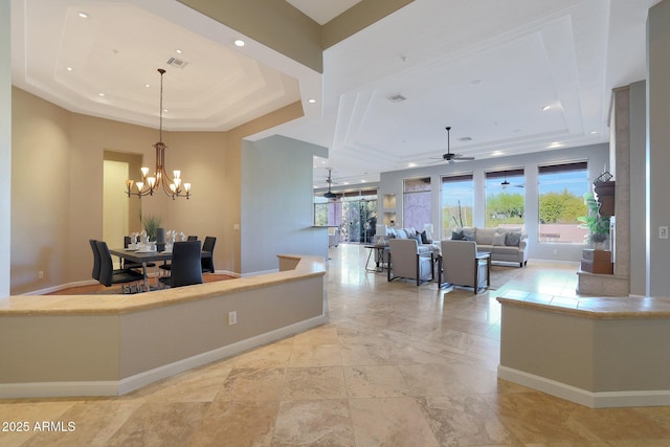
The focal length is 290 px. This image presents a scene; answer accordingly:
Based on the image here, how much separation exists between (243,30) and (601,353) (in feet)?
12.5

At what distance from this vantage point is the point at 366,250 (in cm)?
1190

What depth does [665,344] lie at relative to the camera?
191cm

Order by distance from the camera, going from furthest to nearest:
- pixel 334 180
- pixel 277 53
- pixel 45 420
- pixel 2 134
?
pixel 334 180
pixel 277 53
pixel 2 134
pixel 45 420

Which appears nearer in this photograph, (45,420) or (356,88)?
(45,420)

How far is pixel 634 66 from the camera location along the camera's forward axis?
12.1ft

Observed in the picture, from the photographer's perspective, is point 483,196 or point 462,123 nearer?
point 462,123

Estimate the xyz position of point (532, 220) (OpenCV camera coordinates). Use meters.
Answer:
(6.15, -0.10, 9.07)

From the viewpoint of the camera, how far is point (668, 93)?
252cm

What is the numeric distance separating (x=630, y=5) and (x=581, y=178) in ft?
24.3

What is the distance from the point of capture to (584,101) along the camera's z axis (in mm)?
5008

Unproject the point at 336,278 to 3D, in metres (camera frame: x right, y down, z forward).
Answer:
(0.03, 1.21, 6.35)

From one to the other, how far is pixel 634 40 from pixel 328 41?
3276mm

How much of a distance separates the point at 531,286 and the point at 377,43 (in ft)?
16.9

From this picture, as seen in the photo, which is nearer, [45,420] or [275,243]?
[45,420]

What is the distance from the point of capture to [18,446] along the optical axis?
1.59m

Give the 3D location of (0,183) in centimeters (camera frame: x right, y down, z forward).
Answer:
(-245, -29, 214)

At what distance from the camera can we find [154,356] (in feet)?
7.41

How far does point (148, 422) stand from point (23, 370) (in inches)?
42.1

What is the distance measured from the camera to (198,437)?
1.68 meters

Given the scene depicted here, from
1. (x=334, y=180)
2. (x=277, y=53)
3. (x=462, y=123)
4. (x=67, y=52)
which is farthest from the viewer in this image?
(x=334, y=180)

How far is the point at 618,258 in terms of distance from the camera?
4.54m

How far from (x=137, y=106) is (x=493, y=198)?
1033cm
